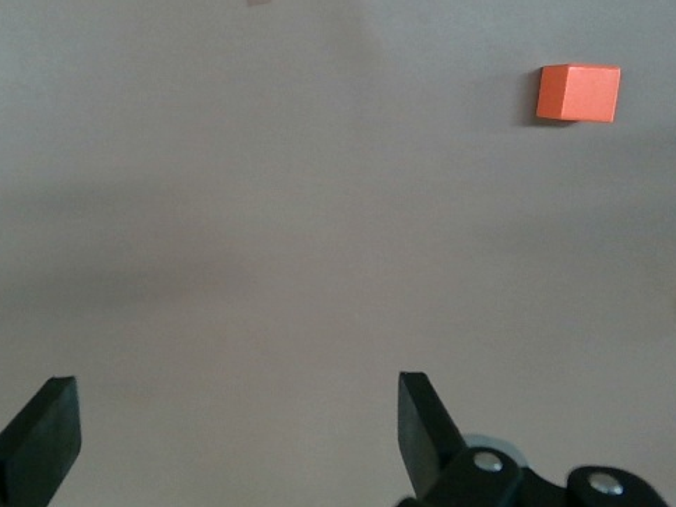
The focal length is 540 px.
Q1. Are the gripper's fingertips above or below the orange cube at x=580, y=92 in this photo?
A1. Below.

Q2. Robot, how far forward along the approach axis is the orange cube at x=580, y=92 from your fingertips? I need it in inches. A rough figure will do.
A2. 13 in.

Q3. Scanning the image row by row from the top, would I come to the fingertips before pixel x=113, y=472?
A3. Yes.

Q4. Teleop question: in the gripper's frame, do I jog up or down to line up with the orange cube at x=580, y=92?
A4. Up.

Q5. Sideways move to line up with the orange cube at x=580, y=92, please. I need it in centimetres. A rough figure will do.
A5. 28 cm to the right.

